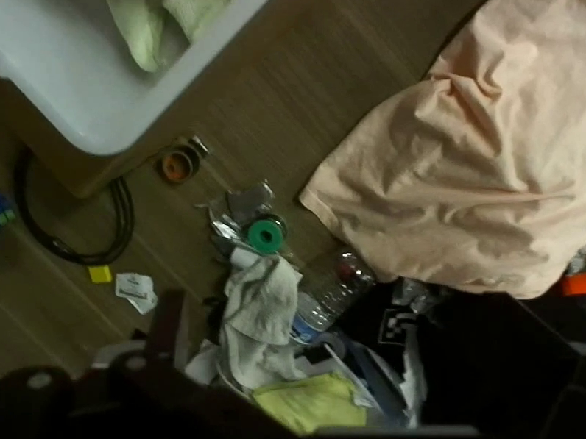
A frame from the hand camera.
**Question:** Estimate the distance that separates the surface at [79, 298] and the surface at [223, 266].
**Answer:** 284 millimetres

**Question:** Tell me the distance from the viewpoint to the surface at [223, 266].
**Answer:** 809 millimetres

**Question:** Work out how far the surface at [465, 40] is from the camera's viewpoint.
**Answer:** 614 millimetres

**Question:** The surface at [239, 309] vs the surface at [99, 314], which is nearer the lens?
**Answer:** the surface at [239, 309]

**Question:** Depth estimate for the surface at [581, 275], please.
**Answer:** 671 millimetres

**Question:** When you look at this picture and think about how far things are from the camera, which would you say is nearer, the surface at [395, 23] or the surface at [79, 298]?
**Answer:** the surface at [395, 23]

